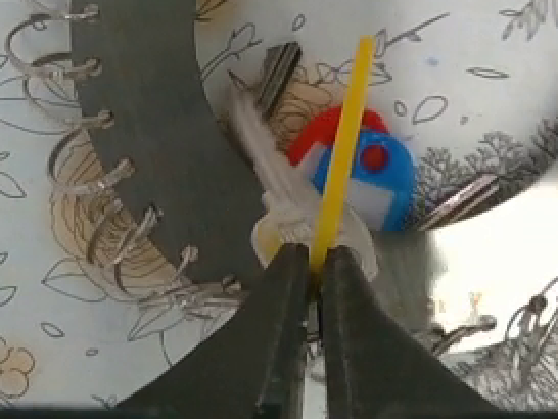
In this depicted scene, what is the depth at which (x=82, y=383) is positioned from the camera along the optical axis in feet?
0.658

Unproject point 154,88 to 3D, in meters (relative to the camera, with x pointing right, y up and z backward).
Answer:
(-0.027, 0.027, -0.175)

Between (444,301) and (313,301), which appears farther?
(444,301)

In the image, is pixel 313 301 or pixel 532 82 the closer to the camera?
pixel 313 301

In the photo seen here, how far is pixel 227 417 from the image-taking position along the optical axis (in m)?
0.074

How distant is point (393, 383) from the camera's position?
0.280 feet

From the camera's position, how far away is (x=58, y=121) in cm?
18.9

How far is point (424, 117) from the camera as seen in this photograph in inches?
6.89

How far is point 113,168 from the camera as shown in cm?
18.2

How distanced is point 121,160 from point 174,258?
25 mm

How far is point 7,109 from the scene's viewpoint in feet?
0.624

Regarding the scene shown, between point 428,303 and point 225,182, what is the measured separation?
0.175ft

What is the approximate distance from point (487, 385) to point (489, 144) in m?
0.056

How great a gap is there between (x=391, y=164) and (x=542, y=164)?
3.4 centimetres

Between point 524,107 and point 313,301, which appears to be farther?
point 524,107

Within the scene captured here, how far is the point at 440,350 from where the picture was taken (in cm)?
18.4

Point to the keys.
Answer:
(358,170)

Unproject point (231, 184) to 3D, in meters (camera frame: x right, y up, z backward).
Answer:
(-0.010, 0.005, -0.175)
